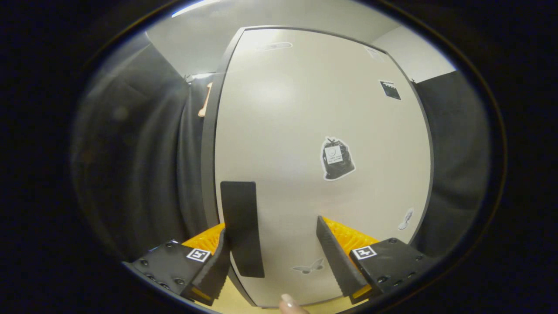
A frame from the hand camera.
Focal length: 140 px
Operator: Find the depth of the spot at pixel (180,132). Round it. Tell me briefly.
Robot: Around 0.63 m.
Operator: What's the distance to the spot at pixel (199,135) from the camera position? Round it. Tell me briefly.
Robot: About 0.64 m.
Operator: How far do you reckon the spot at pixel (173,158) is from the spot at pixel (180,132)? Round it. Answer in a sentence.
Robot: They're about 0.17 m apart.
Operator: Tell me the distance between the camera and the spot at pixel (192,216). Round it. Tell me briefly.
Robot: 0.57 m or so.
